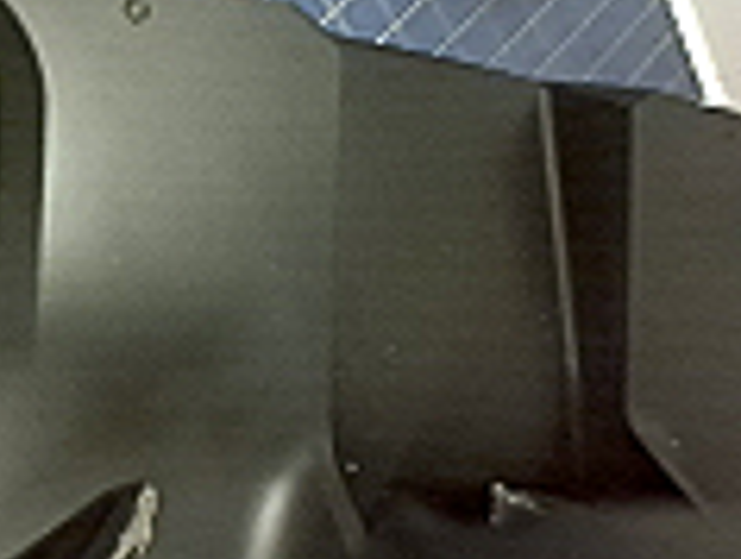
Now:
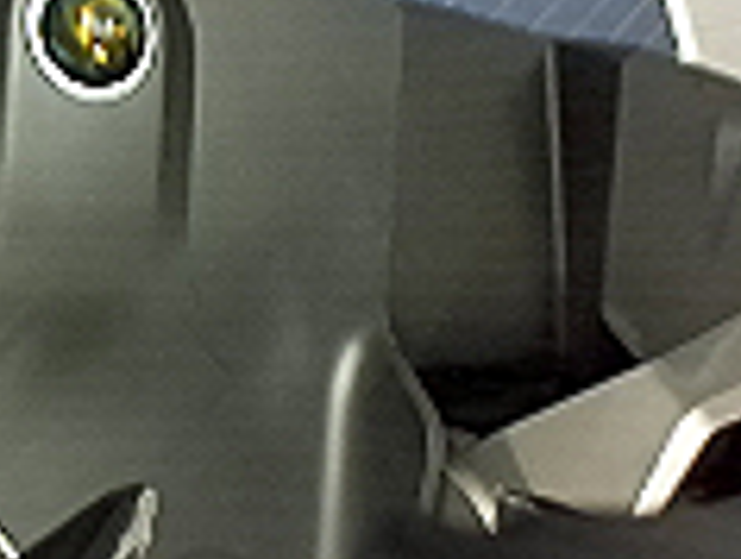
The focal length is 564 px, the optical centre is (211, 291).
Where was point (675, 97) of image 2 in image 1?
[701, 152]
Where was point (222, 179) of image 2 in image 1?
[86, 268]
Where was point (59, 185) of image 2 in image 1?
out of view
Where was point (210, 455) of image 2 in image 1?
out of view
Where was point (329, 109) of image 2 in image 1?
[242, 174]
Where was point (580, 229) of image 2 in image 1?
[594, 313]
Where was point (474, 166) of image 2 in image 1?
[453, 238]
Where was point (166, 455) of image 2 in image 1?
out of view
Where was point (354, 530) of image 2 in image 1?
out of view
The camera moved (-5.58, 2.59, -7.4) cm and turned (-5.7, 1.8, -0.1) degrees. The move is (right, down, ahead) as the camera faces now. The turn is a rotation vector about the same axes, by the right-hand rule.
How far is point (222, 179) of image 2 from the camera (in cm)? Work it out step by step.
Match in image 1: (86, 268)
Lens distortion: small
With the camera's turn undone = (86, 268) rotated by (5.7, -1.8, 0.1) degrees = (66, 211)
Parallax in x = 66 − 222 = -156 px
Pixels from centre = 66 − 211 = -145 px
Depth = (focal length × move right − pixels from centre × move ahead) ÷ parallax = (564 × (-5.58) − (-145) × (-7.4)) ÷ (-156) = (-3147.12 − 1073) ÷ (-156) = -4220.12 ÷ (-156) = 27.1 cm
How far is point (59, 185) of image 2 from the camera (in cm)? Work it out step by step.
Match in image 1: out of view, so can't triangulate
Depth by eye ≈ 23.9 cm
